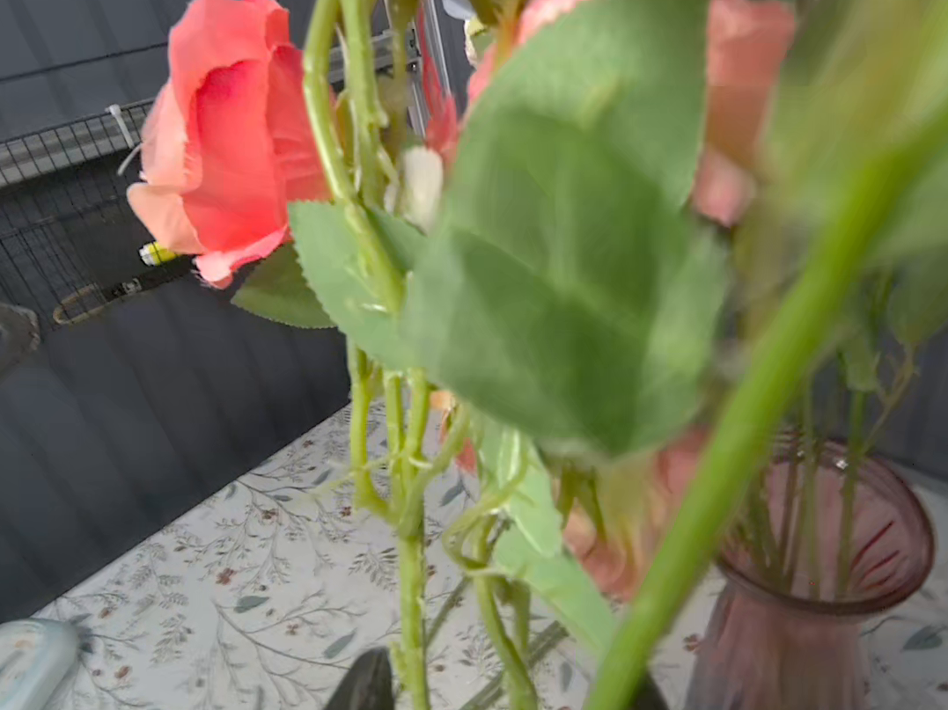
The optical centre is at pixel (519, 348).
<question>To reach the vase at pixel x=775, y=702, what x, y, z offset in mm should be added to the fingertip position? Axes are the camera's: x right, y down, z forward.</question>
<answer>(139, 114, 197)</answer>
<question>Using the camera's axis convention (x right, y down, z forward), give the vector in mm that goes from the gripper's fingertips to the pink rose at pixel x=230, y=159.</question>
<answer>(-68, -96, 59)</answer>
